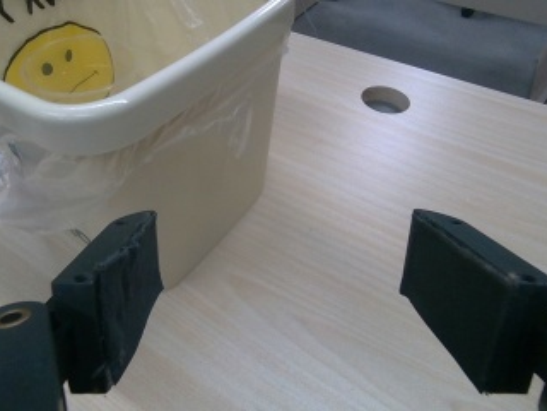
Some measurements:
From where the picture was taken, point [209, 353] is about 21.6 centimetres away.
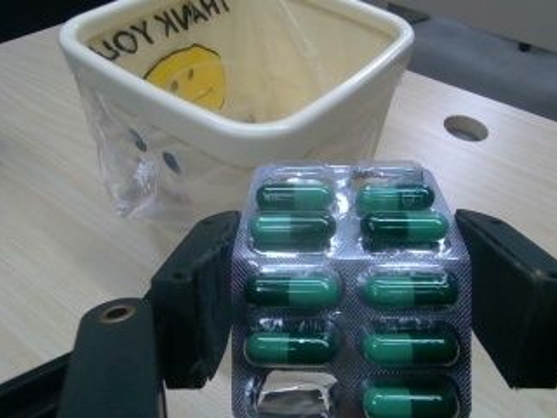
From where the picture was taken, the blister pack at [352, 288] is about 7.8 centimetres away.
